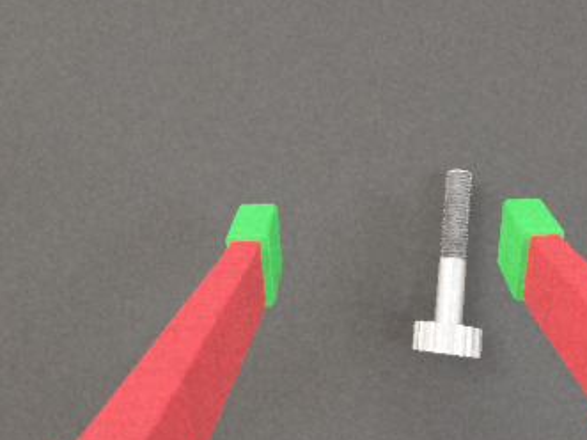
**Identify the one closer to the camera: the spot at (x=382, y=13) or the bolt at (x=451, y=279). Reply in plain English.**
Of the spot at (x=382, y=13) and the bolt at (x=451, y=279), the camera is closer to the bolt at (x=451, y=279).

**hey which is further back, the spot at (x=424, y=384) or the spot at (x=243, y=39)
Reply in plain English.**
Comparing the spot at (x=424, y=384) with the spot at (x=243, y=39), the object at greater depth is the spot at (x=243, y=39).

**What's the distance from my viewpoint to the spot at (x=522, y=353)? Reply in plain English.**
The spot at (x=522, y=353) appears at a camera distance of 19.4 centimetres.

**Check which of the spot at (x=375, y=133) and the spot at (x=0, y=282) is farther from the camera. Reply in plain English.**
Of the spot at (x=375, y=133) and the spot at (x=0, y=282), the more distant from the viewpoint is the spot at (x=0, y=282).

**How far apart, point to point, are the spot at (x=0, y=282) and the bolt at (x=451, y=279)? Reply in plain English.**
Straight-line distance, the spot at (x=0, y=282) to the bolt at (x=451, y=279): 20.6 centimetres.

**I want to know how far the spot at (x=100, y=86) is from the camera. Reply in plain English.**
The camera is separated from the spot at (x=100, y=86) by 28.3 centimetres.

